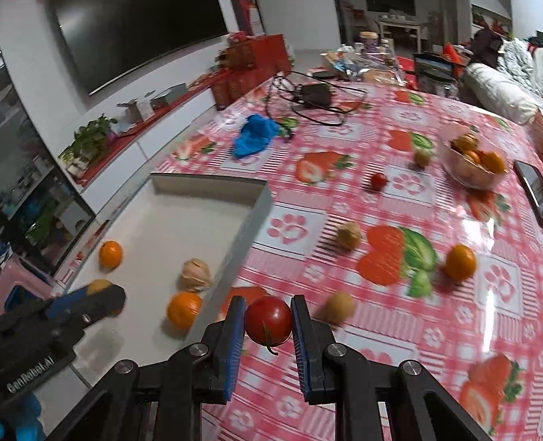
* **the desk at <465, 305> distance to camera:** 16.8 cm.
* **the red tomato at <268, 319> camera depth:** 10.3 cm.
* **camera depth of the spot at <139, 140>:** 149.3 cm.
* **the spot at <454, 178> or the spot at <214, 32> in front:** The spot at <454, 178>.
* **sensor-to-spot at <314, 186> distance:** 31.8 cm.
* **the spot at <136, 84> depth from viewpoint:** 157.8 cm.
